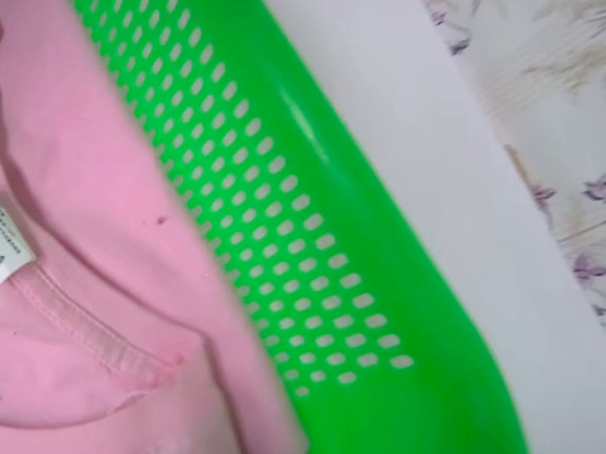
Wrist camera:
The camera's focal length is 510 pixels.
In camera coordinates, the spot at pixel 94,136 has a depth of 20.3 centimetres.
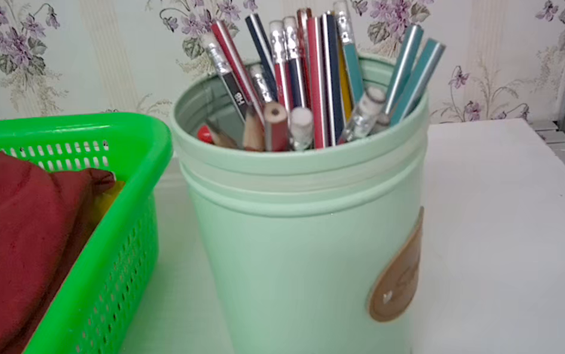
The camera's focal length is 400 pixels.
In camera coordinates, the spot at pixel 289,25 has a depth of 19.4 centimetres.
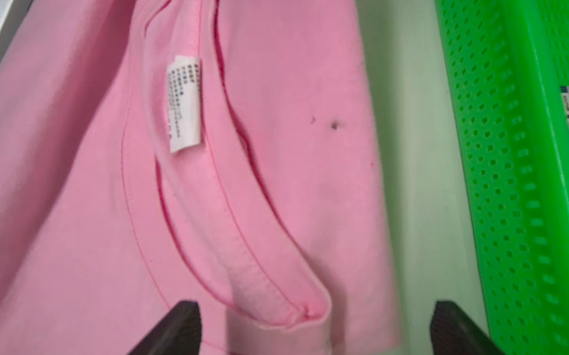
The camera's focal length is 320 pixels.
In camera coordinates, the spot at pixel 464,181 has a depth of 20.6 centimetres.
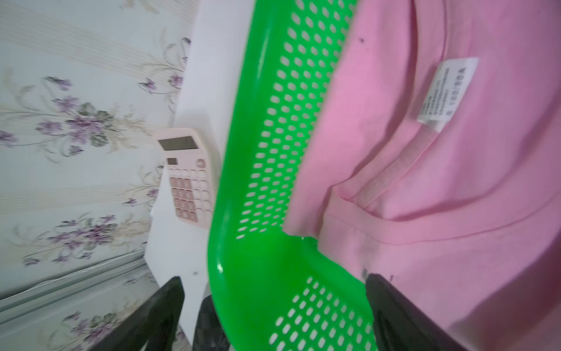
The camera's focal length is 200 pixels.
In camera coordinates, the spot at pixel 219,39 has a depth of 26.8 centimetres.
